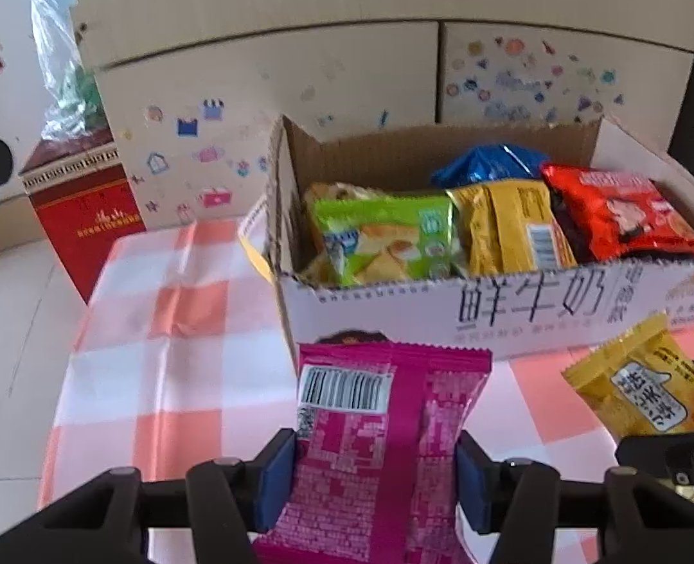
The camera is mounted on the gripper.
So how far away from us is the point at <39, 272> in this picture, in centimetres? approximately 83 cm
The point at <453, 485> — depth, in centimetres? approximately 13 cm
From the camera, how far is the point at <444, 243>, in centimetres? approximately 25 cm
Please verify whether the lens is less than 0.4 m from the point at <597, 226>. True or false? true
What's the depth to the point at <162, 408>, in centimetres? approximately 26 cm
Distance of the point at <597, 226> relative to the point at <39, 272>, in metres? approximately 0.96 m
